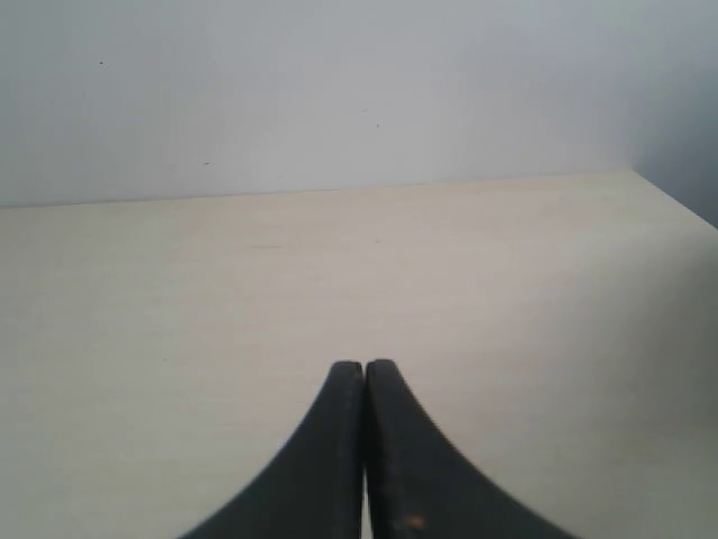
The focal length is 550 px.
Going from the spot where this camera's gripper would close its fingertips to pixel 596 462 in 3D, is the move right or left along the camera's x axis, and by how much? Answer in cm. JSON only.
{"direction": "right", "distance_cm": 14.3}

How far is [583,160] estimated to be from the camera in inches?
28.67

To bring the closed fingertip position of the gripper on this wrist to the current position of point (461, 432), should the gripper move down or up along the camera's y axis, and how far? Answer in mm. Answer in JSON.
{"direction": "down", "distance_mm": 85}

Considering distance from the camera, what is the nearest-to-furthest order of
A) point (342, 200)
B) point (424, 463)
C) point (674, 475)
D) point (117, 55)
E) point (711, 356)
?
point (424, 463)
point (674, 475)
point (711, 356)
point (117, 55)
point (342, 200)

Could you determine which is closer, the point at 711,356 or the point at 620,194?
the point at 711,356

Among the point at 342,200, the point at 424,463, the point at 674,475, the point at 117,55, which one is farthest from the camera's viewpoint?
the point at 342,200

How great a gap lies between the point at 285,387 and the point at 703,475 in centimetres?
26.6

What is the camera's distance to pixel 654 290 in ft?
1.631

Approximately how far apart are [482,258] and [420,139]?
0.204 m

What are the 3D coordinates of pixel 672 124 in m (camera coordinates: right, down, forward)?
(0.404, -0.159, 0.717)

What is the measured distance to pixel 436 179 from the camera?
71.5 centimetres

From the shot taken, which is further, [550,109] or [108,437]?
[550,109]

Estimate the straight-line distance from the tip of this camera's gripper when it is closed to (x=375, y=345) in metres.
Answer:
0.316

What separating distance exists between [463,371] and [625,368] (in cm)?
11.8

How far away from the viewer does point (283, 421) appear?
0.367 m

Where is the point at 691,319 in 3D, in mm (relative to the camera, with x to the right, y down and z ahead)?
(275, 58, 460)

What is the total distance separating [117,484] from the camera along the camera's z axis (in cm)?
32.8

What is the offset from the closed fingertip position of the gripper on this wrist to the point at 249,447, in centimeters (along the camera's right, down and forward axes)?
(-6.9, 9.1, 22.9)

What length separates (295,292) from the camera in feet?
1.639

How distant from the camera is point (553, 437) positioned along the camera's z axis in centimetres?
35.5

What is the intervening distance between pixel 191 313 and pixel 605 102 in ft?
1.798

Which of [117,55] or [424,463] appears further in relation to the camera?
[117,55]

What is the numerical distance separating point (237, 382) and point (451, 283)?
0.214m

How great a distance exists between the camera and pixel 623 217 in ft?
2.049

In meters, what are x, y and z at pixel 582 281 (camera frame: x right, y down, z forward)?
(0.207, 0.030, 0.510)

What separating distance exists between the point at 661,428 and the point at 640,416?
0.014m

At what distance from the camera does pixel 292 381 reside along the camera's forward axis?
0.400 meters
